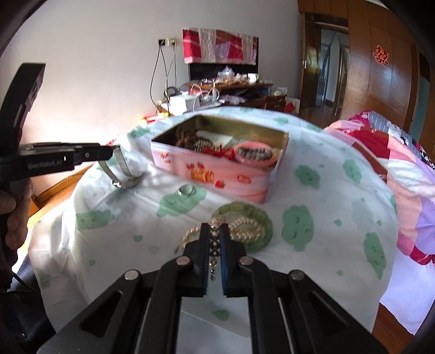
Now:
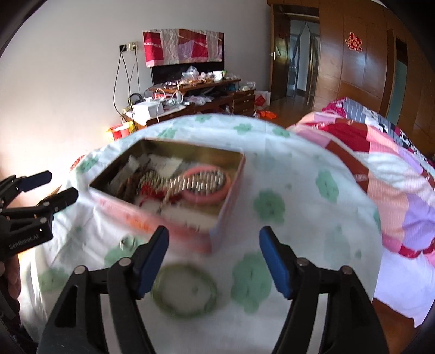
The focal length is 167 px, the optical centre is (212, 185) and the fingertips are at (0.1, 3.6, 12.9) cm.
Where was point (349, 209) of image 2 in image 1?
[370, 189]
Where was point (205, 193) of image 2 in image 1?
[255, 159]
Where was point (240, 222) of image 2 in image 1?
[285, 183]
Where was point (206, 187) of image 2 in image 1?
[256, 155]
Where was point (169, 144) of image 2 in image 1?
[223, 121]
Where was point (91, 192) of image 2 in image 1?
[153, 146]
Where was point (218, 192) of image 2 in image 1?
[267, 161]
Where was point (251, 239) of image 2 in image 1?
[295, 196]
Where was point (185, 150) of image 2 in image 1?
[236, 128]
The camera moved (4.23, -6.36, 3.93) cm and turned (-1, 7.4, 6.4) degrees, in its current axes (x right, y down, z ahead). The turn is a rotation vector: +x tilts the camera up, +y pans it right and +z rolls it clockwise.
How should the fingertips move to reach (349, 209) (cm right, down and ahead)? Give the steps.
Same point in image 1: (370, 189)
Lens distortion: too large to triangulate
Depth: about 19.2 cm
Right of the camera: about 21.2 cm
Down from the camera: about 3.8 cm
Offset = (right, down, depth) - fingertips = (21.2, 3.8, 19.2) - (0.1, 3.6, 12.9) = (21.1, 0.2, 6.3) cm
Between the fingers? no
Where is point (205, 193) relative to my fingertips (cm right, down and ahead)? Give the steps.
Same point in image 1: (255, 159)
Lens distortion: small
Without the rotation = (255, 159) rotated by (1, -7.4, -6.4) degrees = (230, 153)
Shift in y = 153 - 193 = -40 px
Pixels from centre = 153 - 185 = -32 px
Depth = (focal length * move down - pixels from centre * move ahead) / shift = (167 * (-6.36) - (-32) * 3.93) / (-40) = (-1062.12 - (-125.76)) / (-40) = -936.36 / (-40) = 23.4 cm
Right of the camera = (x - centre x) * depth / focal length = (205 - 212) * 23.4 / 167 = -1.0 cm
Down from the camera = (y - centre y) * depth / focal length = (193 - 185) * 23.4 / 167 = 1.1 cm
Offset = (right, down, depth) - fingertips = (-1.0, 1.1, 23.4) - (0.1, 3.6, 12.9) = (-1.1, -2.5, 10.5) cm
Between the fingers? no
